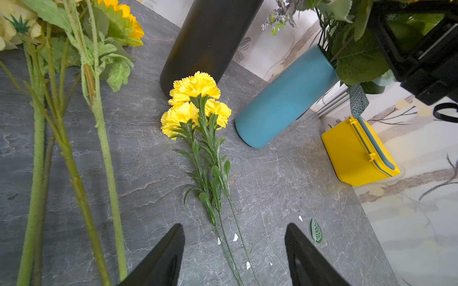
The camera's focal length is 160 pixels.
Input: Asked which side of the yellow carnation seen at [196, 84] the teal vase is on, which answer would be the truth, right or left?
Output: right
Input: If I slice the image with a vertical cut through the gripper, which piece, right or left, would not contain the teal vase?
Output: left
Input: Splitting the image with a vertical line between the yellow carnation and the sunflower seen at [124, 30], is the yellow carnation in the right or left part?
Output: right
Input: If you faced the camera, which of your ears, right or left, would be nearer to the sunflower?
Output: right
